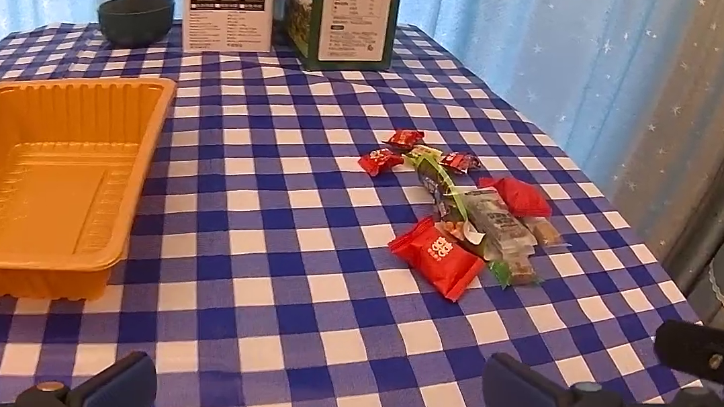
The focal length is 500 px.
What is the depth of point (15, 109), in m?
0.452
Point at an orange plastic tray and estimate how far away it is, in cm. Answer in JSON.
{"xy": [22, 205], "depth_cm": 40.3}
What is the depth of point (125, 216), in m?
0.313
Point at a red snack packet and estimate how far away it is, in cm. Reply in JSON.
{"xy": [425, 248], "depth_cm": 38.1}
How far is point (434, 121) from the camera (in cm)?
59.1
